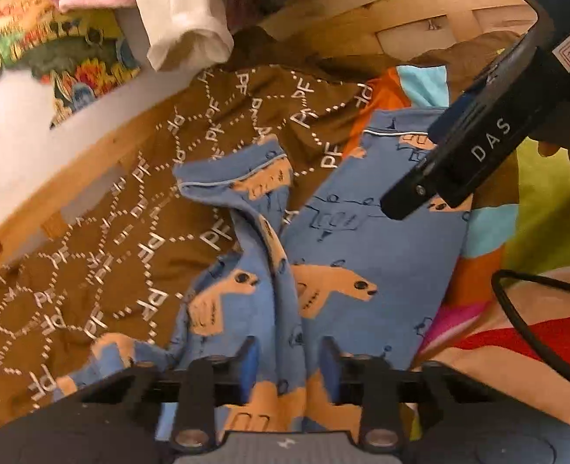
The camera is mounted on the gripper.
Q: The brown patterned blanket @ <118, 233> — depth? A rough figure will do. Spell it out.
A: three hundred thirty-four millimetres
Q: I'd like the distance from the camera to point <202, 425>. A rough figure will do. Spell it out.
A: fifty-nine millimetres
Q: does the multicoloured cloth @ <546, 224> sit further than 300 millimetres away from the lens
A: no
